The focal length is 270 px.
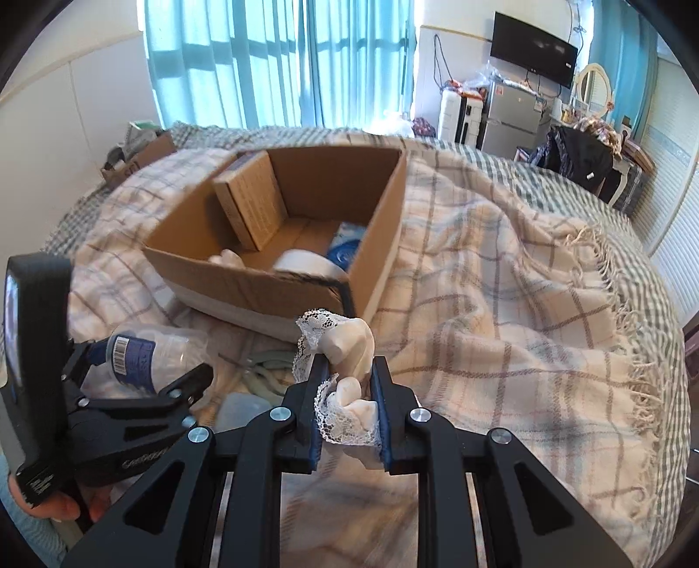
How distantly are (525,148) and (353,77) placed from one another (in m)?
1.49

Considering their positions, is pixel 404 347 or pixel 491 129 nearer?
pixel 404 347

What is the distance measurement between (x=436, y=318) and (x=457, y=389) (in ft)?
0.24

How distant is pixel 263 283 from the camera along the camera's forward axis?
165 mm

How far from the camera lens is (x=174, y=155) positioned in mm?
493

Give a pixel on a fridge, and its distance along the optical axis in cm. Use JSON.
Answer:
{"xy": [511, 118], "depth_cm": 129.5}

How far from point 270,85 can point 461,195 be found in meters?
1.75

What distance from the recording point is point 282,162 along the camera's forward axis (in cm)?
29.2

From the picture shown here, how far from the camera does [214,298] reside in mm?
207

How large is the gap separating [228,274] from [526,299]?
0.27 metres

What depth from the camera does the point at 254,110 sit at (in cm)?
132.8

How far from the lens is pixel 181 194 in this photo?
14.00 inches

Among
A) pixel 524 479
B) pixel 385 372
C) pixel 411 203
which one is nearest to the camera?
pixel 524 479

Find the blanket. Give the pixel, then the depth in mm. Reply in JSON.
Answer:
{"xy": [503, 306], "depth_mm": 249}

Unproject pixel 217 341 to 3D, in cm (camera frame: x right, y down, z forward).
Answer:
(-13.8, 5.0, 25.6)

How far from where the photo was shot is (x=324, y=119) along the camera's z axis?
6.799ft

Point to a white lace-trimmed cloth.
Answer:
(345, 345)

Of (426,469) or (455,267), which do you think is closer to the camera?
(426,469)

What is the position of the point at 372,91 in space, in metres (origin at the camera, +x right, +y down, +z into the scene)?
(0.197, -1.715, 1.808)

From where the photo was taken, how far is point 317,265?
19.3 cm

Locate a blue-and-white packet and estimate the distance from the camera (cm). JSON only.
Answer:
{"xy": [345, 249], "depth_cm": 27.3}
